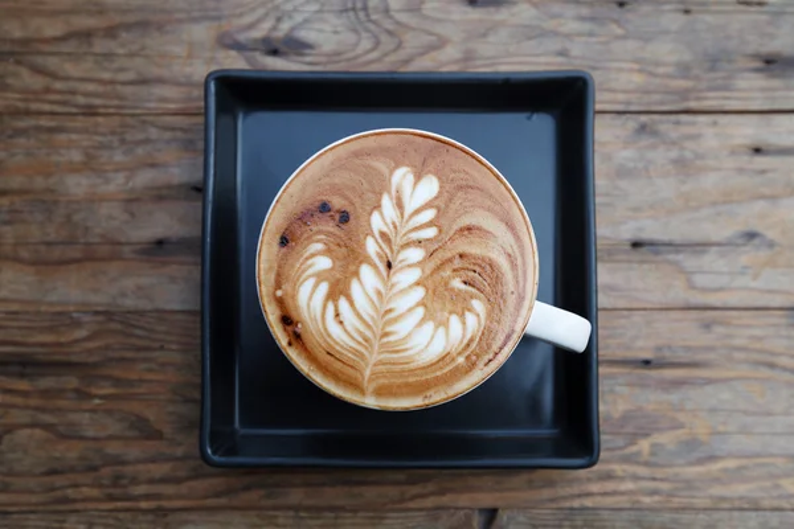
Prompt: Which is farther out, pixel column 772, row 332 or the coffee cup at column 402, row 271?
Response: Pixel column 772, row 332 is further.

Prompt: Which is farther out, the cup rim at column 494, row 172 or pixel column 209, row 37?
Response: Pixel column 209, row 37 is further.

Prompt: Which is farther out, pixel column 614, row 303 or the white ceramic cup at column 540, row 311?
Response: Pixel column 614, row 303 is further.

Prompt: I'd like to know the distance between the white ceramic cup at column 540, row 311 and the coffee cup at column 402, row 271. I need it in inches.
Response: Best guess: 2.0 inches.

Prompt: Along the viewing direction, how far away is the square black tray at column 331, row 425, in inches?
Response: The square black tray at column 331, row 425 sits about 14.8 inches away.

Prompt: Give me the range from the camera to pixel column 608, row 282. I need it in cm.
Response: Maybe 39.3 centimetres.

